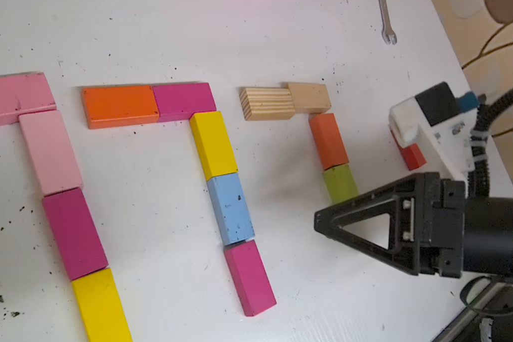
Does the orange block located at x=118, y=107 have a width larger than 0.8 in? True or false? true
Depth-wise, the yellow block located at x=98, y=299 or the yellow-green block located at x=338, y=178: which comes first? The nearer one is the yellow block.
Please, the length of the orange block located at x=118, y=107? I'd put the orange block located at x=118, y=107 at 2.4 in.
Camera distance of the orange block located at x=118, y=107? 11.2 in from the camera.
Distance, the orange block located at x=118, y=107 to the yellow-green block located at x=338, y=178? It's about 9.9 in.
